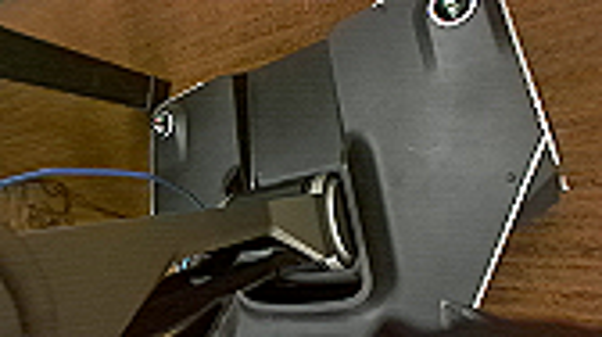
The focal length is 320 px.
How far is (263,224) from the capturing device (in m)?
0.304

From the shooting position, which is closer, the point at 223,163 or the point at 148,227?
the point at 148,227

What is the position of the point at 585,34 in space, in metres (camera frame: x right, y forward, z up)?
(0.411, 0.464, 0.193)

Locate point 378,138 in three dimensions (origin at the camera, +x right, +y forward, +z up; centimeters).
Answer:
(10.7, 44.4, 4.2)

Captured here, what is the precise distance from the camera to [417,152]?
0.420 m

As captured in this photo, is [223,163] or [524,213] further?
[223,163]

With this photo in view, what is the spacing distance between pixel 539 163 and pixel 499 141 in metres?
0.046

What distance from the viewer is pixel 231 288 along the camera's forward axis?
0.806 ft

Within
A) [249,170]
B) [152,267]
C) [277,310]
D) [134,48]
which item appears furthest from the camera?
[134,48]

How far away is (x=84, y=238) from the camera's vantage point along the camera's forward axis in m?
0.153

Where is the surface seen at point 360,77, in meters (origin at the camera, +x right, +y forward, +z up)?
(0.087, 0.470, 0.133)

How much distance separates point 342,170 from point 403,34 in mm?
210

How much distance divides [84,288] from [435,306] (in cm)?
36.5

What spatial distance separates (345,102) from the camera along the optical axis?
47.3 cm

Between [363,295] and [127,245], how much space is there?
307 mm

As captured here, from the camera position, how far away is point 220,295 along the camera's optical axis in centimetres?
22.7

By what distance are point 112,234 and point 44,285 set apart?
0.043 meters

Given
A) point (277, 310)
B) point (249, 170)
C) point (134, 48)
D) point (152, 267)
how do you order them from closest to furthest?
1. point (152, 267)
2. point (277, 310)
3. point (249, 170)
4. point (134, 48)

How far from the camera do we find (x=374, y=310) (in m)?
0.408

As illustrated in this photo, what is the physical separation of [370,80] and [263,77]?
23.5 cm

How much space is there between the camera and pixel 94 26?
1.016 m

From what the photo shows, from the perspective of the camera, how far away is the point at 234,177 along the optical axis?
55.4cm

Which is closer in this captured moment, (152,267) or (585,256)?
(152,267)
